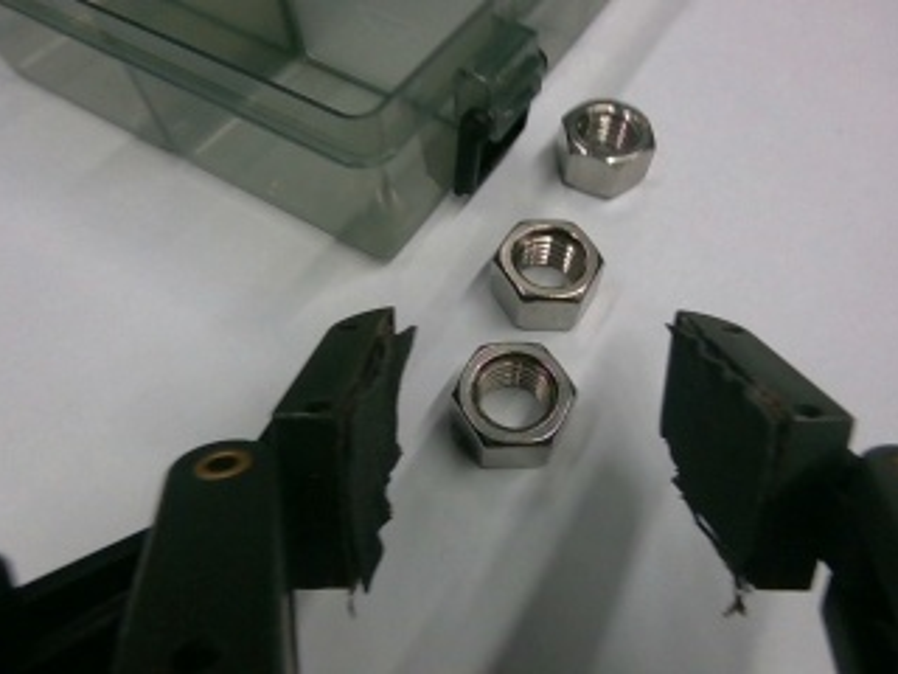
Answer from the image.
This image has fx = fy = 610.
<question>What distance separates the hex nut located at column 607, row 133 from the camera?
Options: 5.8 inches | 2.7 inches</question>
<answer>5.8 inches</answer>
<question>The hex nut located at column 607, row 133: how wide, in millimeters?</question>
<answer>22 millimeters</answer>
